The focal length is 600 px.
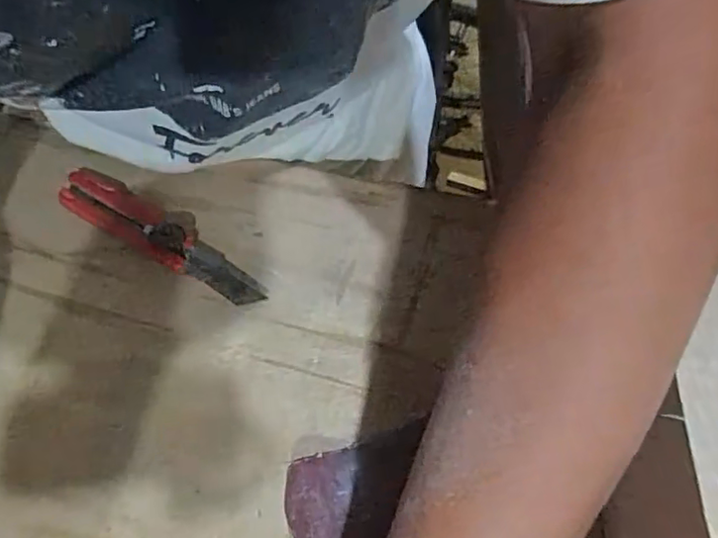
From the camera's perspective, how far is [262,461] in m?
0.304

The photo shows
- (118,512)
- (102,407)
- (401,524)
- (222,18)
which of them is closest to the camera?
(401,524)

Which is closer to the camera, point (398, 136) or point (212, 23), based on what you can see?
point (212, 23)

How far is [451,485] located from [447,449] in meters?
0.011

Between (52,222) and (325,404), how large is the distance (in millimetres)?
242

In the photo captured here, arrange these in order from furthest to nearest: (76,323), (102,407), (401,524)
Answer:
(76,323) → (102,407) → (401,524)

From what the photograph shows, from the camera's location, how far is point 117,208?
417 mm

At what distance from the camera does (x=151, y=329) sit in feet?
1.173

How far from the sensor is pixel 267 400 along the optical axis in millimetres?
328

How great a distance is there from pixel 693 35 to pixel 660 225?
5.2 cm

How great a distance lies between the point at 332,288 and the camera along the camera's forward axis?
379mm

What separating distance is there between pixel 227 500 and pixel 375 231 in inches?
7.71

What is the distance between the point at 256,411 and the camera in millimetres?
323

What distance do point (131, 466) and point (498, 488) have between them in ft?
0.657

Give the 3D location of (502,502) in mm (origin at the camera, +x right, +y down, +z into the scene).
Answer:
(44, 71, 183)

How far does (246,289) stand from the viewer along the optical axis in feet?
1.208

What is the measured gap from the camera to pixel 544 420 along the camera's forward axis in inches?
7.03

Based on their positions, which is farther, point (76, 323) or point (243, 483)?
point (76, 323)

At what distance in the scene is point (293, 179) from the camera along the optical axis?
0.448 m

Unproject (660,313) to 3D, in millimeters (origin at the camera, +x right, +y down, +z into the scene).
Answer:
(87, 13, 175)

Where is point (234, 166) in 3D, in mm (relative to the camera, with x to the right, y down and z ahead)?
(-94, -77, 456)

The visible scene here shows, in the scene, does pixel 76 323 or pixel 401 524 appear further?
pixel 76 323

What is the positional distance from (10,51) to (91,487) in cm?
20.1
